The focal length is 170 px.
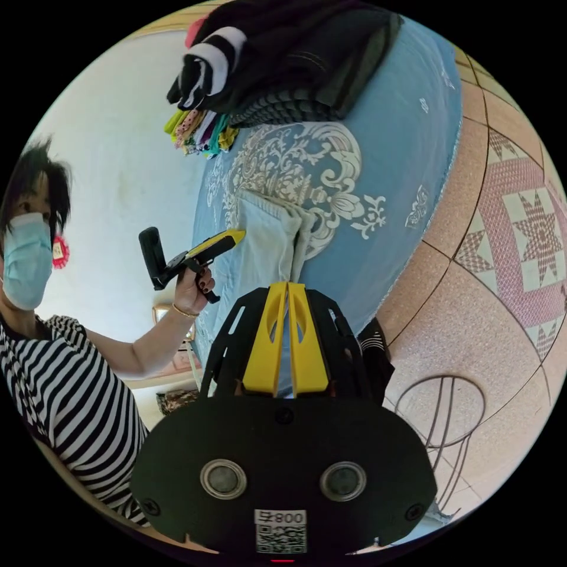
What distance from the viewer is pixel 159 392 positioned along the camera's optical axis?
2285 mm

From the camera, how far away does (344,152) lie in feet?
0.615

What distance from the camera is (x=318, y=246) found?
10.29 inches

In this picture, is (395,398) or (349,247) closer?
(349,247)

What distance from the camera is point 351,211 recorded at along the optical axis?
0.736ft

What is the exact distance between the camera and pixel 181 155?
0.712m

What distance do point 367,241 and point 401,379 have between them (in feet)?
3.237

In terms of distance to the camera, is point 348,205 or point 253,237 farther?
point 253,237

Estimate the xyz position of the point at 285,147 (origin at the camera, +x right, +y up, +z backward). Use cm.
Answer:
(0.7, 29.8, -27.4)

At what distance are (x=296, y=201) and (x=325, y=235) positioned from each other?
0.292ft

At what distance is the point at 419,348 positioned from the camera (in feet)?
2.186

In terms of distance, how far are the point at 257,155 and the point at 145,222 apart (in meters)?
0.997

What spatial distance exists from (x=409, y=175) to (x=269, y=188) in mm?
291

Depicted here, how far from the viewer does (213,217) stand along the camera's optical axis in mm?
686

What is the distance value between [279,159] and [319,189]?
0.513 ft

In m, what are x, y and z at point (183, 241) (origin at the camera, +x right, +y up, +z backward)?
(-0.751, 0.369, -1.100)

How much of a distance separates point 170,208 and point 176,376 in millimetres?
2817

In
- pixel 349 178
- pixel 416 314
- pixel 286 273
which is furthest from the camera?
pixel 416 314

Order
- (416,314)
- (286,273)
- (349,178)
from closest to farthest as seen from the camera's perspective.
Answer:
(349,178), (286,273), (416,314)

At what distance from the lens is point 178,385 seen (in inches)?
95.36

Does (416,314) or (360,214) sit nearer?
(360,214)

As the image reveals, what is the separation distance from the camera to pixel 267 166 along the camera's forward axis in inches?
13.08

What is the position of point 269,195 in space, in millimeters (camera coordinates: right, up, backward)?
(-30, 212, -338)
